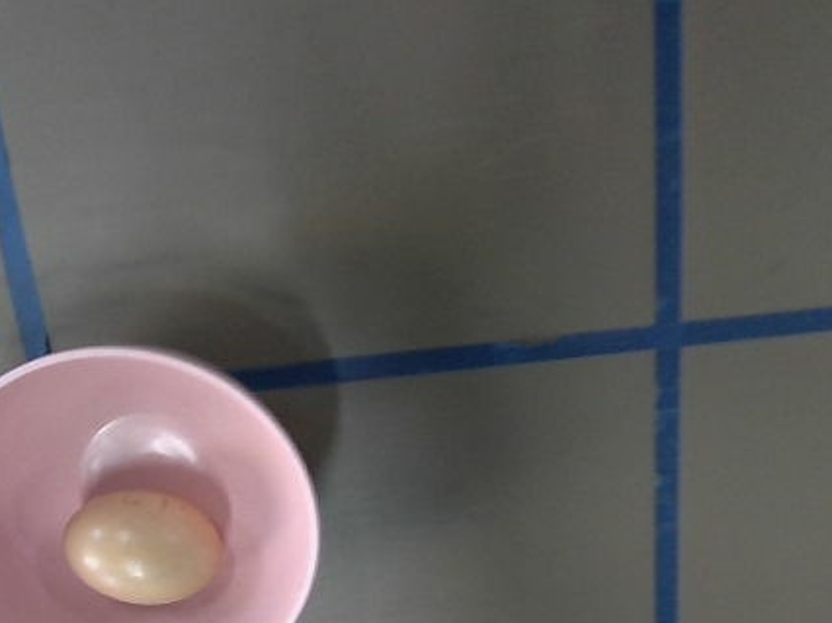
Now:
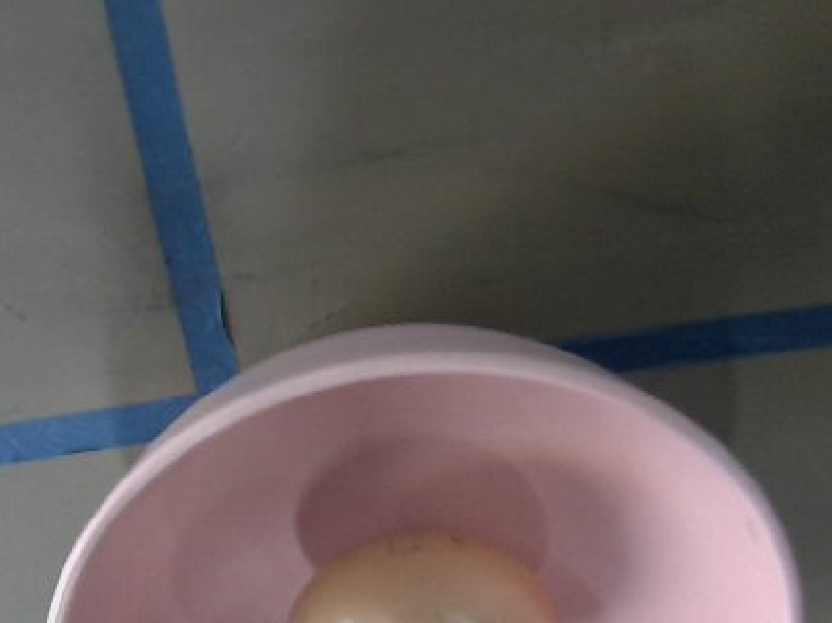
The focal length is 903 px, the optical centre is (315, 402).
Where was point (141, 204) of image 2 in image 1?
[3, 288]
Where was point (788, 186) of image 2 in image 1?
[349, 294]
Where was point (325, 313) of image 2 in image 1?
hidden
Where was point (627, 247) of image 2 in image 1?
[267, 323]
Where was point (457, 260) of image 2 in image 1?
[174, 326]
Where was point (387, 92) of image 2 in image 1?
[130, 237]
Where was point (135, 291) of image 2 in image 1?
out of view
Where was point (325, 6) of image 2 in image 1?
[96, 194]
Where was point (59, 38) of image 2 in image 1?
out of view
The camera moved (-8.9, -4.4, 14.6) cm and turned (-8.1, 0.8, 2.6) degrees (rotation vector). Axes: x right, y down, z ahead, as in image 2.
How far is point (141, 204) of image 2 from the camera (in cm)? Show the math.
In image 1: (3, 288)
Lens distortion: small
Corrected for the turn = (3, 288) rotated by (8.1, -0.8, -2.6) degrees = (-28, 169)
Parallax in x = -28 - 141 = -169 px
Pixels from centre = -28 - 315 = -343 px
Depth = (focal length × move right - pixels from centre × move ahead) / parallax = (903 × (-8.9) - (-343) × 14.6) / (-169) = (-8036.7 - (-5007.8)) / (-169) = -3028.9 / (-169) = 17.9 cm
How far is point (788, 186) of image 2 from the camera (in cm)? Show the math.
In image 1: (349, 294)
Lens distortion: small
Corrected for the turn = (349, 294) rotated by (8.1, -0.8, -2.6) degrees = (329, 160)
Parallax in x = 329 - 788 = -459 px
Pixels from centre = 329 - 315 = 14 px
Depth = (focal length × move right - pixels from centre × move ahead) / parallax = (903 × (-8.9) - 14 × 14.6) / (-459) = (-8036.7 - 204.4) / (-459) = -8241.1 / (-459) = 18.0 cm
